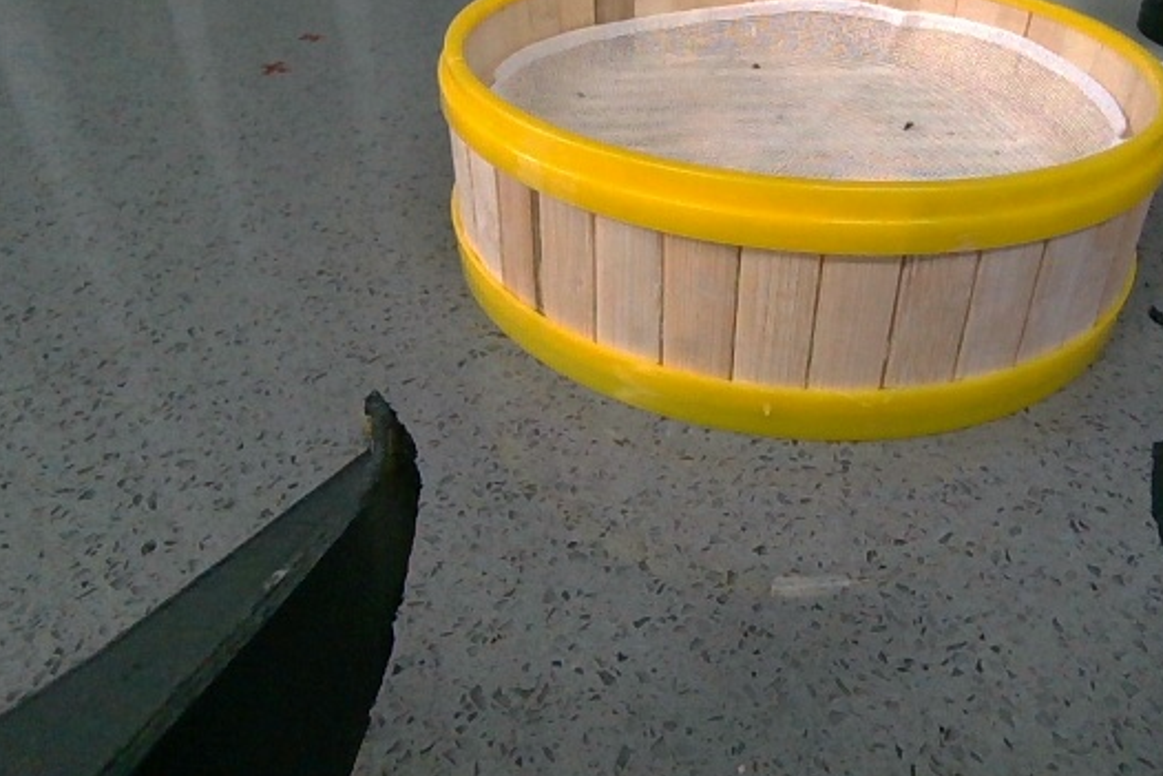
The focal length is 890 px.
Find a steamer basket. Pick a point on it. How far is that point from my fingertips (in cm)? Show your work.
Where the fingertips would meet: at (774, 468), depth ~ 10.2 cm
Steamer basket: at (766, 303), depth ~ 19.6 cm
Forward = object depth - fingertip depth = 19.6 - 10.2 = 9.4 cm
Right of the fingertips ~ 0.6 cm
Down from the fingertips ~ -1.7 cm
Distance = sqrt(forward**2 + right**2 + down**2) = sqrt(9.4**2 + 0.6**2 + (-1.7)**2) = 9.6 cm
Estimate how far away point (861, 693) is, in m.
0.158
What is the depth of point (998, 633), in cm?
16.9
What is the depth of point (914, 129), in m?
0.312
